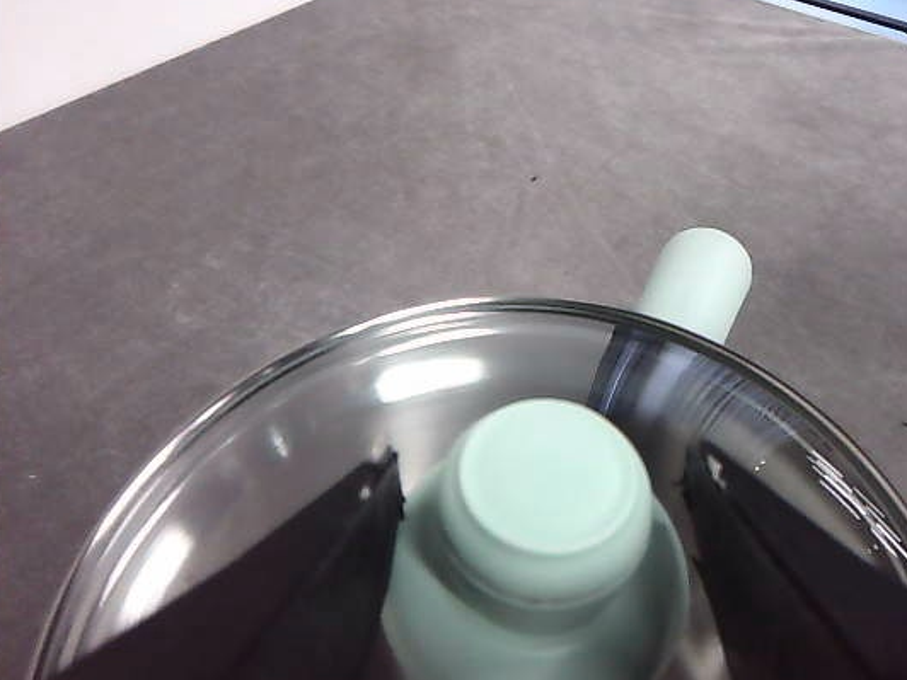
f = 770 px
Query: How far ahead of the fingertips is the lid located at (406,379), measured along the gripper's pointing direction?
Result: approximately 4.8 centimetres
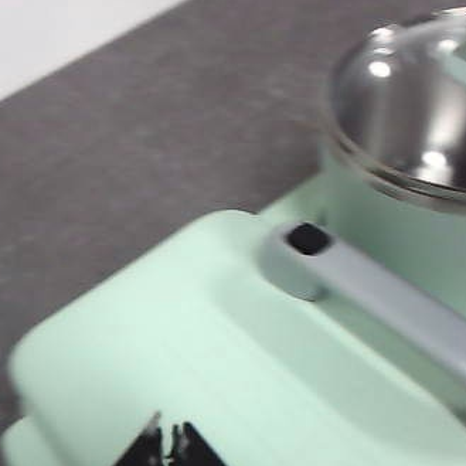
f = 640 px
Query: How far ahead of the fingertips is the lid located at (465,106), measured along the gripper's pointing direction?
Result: approximately 23.4 centimetres
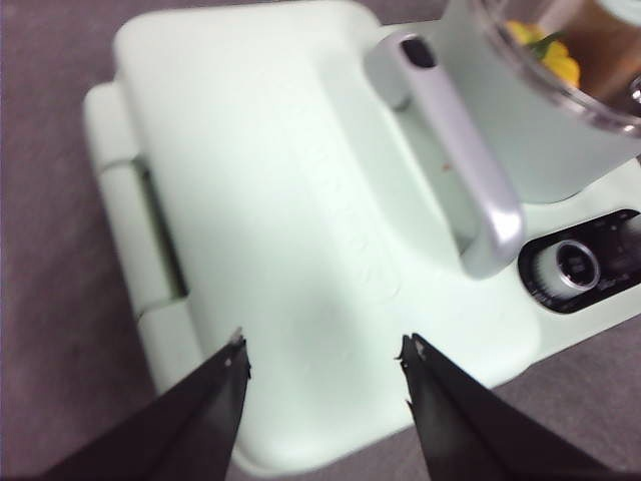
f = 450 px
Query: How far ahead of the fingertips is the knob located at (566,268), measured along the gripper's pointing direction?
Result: approximately 13.6 centimetres
